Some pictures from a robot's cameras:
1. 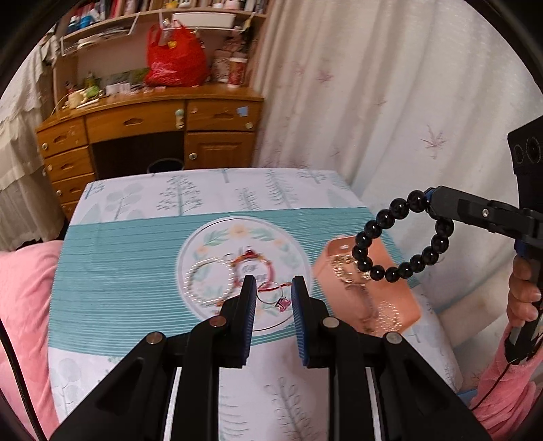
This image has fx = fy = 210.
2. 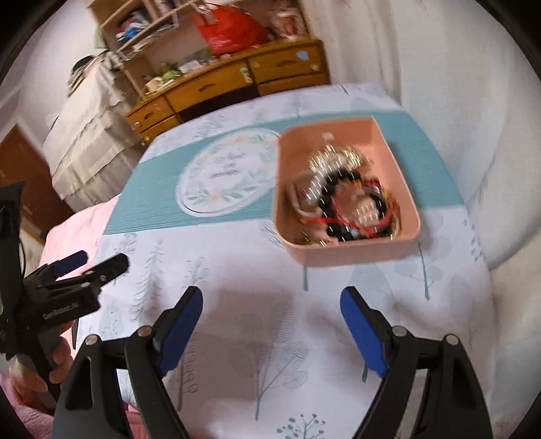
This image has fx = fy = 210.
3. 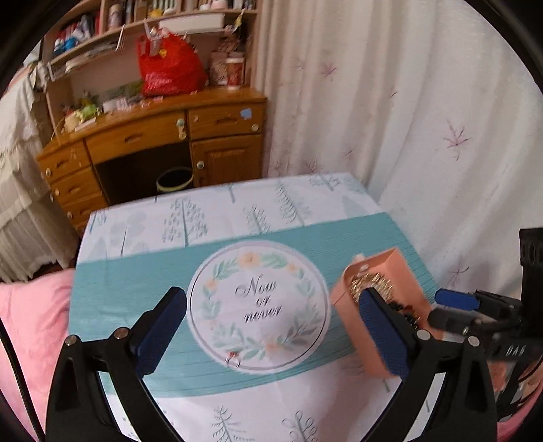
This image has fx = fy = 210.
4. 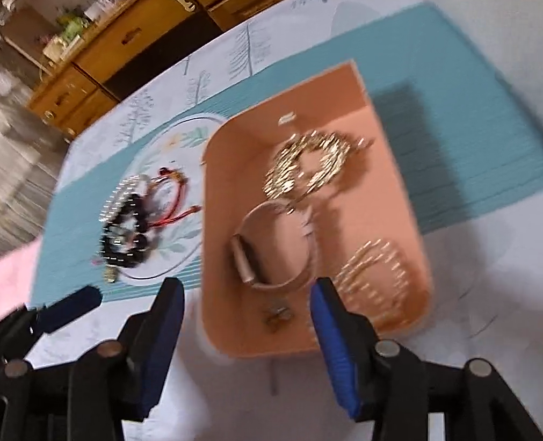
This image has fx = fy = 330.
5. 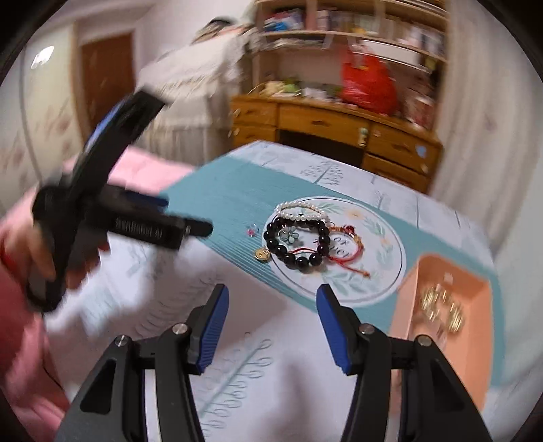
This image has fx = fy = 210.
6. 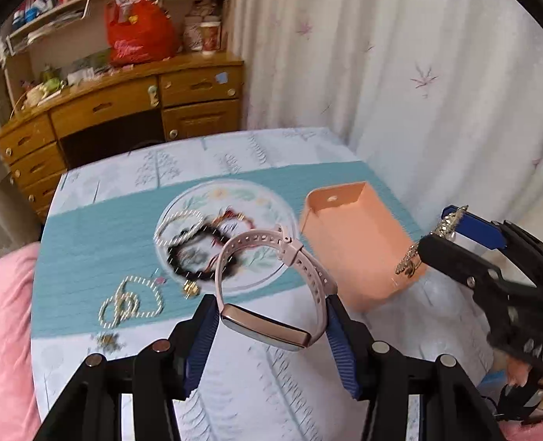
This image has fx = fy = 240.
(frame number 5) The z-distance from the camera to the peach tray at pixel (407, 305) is 6.2 inches.
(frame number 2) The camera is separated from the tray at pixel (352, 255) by 6.5 inches.
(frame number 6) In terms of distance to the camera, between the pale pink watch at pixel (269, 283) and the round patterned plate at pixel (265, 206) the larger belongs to the round patterned plate.
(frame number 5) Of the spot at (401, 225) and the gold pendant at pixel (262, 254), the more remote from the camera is the spot at (401, 225).
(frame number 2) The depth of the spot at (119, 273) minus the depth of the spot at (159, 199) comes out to -7.5 inches.
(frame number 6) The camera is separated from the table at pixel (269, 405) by 7.4 inches.
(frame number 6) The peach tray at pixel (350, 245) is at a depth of 13.3 inches.
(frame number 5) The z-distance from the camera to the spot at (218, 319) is 3.7 inches.
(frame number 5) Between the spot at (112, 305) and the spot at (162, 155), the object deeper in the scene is the spot at (162, 155).
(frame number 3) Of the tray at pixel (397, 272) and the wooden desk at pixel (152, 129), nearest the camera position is the tray.
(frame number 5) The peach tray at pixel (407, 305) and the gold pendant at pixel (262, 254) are 6.7 inches apart.
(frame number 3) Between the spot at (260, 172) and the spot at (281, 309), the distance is 34.5 inches.
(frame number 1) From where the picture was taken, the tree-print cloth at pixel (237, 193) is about 16.0 inches away.
